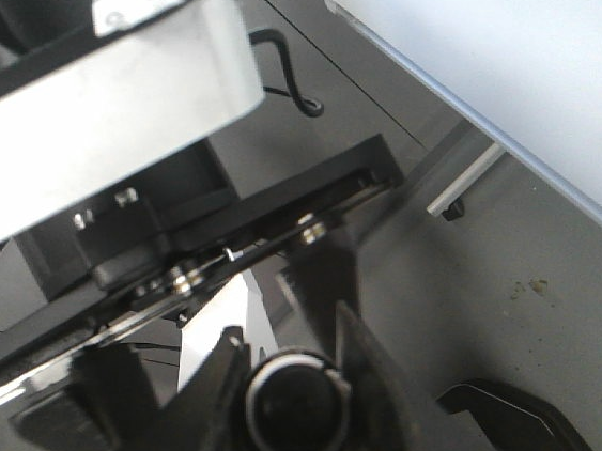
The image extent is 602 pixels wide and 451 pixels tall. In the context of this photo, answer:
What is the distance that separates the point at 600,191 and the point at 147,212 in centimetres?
38.4

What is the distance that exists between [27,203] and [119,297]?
0.06 meters

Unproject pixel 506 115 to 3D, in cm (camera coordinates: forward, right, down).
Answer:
(48.1, 18.4, -9.9)

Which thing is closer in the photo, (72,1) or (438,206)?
(72,1)

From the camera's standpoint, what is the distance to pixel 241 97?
0.10m

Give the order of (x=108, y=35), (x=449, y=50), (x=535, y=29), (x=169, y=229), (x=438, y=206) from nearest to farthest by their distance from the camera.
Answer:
1. (x=108, y=35)
2. (x=169, y=229)
3. (x=535, y=29)
4. (x=449, y=50)
5. (x=438, y=206)

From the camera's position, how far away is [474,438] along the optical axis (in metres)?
0.07

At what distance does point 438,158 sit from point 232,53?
3.962ft

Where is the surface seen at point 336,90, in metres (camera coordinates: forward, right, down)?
(1.086, 0.073, -0.279)

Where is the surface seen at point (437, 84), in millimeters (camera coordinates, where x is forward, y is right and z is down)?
(572, 147, -151)

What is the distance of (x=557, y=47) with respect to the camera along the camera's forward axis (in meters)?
0.38

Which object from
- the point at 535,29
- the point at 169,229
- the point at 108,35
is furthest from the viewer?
the point at 535,29

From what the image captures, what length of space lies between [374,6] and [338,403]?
61.4 centimetres

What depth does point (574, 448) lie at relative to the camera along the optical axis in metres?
0.82

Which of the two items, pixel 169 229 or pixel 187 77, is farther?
pixel 169 229

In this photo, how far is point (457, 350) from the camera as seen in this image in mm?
1072

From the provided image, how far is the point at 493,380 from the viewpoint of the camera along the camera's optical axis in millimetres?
1005

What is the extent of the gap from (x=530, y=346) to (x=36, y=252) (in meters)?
0.99

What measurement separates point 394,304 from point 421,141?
382mm

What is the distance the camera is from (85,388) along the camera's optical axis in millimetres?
163

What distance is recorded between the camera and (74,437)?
0.554 ft

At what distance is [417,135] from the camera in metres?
1.22

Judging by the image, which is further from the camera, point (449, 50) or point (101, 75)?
point (449, 50)
